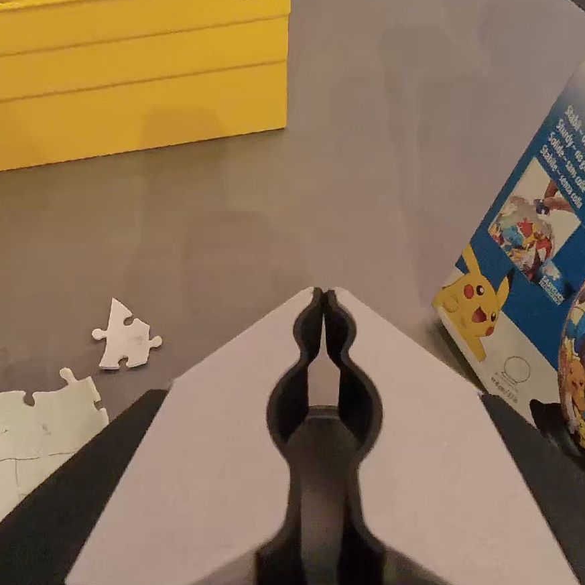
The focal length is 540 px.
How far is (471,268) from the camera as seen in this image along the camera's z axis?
0.237 m

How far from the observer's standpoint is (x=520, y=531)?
0.067 meters

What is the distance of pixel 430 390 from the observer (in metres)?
0.094

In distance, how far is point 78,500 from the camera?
74mm

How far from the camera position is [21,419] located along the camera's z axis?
240 mm

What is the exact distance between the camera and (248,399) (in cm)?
9.3
